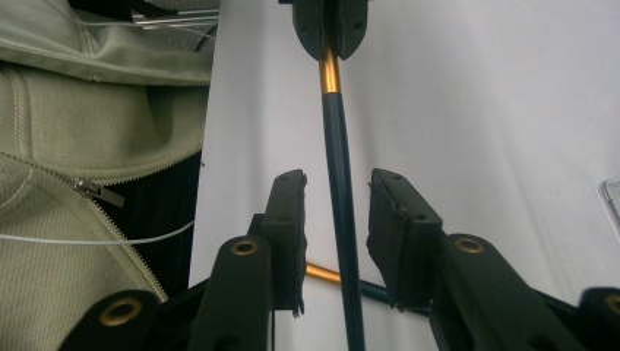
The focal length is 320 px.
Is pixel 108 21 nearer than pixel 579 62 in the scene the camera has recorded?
No

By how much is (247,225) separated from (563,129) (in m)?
0.219

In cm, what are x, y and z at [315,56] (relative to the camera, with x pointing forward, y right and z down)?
(11.5, 0.2, -4.3)

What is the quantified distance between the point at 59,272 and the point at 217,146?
119mm

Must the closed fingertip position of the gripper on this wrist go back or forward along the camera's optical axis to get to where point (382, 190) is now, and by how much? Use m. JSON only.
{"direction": "back", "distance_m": 0.026}

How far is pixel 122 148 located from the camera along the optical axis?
234 millimetres

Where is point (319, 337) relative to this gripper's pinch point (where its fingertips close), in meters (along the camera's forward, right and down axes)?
(0.053, -0.004, 0.078)

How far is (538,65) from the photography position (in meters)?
0.237

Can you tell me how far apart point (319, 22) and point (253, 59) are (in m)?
0.158

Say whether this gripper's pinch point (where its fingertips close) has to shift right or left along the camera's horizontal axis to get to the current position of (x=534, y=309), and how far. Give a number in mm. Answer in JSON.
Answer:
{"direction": "right", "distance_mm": 28}

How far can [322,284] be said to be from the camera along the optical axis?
17.7cm

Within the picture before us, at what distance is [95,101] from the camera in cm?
22.9

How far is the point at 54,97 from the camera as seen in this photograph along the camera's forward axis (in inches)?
8.16

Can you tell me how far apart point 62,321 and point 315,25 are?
213mm

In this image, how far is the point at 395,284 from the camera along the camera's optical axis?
0.254 ft

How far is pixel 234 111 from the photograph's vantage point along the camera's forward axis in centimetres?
23.2

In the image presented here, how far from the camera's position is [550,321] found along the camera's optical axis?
49 mm

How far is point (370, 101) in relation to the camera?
230 mm

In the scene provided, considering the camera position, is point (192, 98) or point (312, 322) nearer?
point (312, 322)

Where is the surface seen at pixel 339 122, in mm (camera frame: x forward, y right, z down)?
(93, 9, -16)

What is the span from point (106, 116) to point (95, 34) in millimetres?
98

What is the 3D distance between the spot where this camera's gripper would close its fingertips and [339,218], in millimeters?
23

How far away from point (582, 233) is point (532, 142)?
6.2cm

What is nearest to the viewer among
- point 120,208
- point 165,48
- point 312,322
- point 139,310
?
point 139,310

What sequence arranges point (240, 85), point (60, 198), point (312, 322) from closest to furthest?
point (312, 322)
point (60, 198)
point (240, 85)

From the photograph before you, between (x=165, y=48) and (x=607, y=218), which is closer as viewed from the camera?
(x=607, y=218)

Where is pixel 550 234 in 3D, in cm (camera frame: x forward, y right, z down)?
(18.3, 14.0, 3.4)
